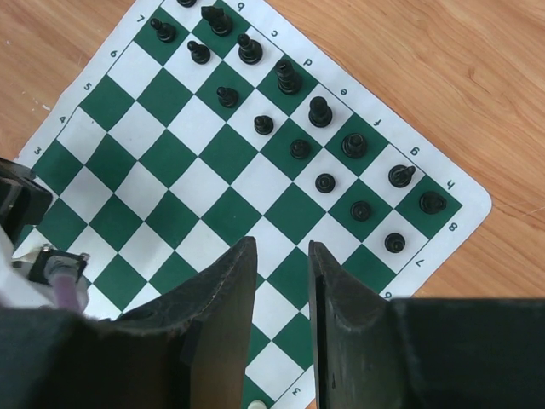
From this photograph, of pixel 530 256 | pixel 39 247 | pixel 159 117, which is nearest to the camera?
pixel 530 256

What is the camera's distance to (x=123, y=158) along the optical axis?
32.3 cm

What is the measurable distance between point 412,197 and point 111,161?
255 millimetres

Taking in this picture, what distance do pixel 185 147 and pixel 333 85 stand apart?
133 mm

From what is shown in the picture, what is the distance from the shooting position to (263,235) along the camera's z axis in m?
0.302

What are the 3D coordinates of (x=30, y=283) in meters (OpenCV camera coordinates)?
(-0.124, 0.040, 0.194)

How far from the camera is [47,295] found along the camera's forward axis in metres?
0.197

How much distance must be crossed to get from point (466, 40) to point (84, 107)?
322 millimetres

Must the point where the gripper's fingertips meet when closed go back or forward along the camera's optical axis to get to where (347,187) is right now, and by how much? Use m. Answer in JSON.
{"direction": "forward", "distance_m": 0.139}

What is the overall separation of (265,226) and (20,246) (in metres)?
0.227

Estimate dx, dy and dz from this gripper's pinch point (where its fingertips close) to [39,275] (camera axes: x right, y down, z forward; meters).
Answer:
(-0.126, 0.020, 0.050)

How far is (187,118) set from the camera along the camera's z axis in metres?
0.312

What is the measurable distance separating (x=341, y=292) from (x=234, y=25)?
0.913 feet

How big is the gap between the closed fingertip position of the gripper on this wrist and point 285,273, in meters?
0.155

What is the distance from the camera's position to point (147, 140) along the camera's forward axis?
31.8cm

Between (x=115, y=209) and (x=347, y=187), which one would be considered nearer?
(x=347, y=187)

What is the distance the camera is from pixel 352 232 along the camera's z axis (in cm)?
28.9

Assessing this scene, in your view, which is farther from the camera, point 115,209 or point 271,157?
point 115,209

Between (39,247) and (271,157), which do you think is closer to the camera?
(271,157)

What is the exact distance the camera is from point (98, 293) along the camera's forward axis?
1.084ft

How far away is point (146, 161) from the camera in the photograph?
1.047 feet

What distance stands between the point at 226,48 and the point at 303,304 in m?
0.220

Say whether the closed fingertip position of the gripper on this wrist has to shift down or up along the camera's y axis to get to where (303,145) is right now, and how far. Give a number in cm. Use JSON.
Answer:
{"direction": "up", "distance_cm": 6.3}

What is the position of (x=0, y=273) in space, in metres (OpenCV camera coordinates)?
(-0.144, 0.037, 0.203)

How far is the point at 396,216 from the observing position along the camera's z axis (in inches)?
11.12

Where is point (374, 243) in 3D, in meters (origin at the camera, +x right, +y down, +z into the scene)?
(0.081, 0.031, 0.286)

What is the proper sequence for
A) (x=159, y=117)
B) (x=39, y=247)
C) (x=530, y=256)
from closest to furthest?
1. (x=530, y=256)
2. (x=159, y=117)
3. (x=39, y=247)
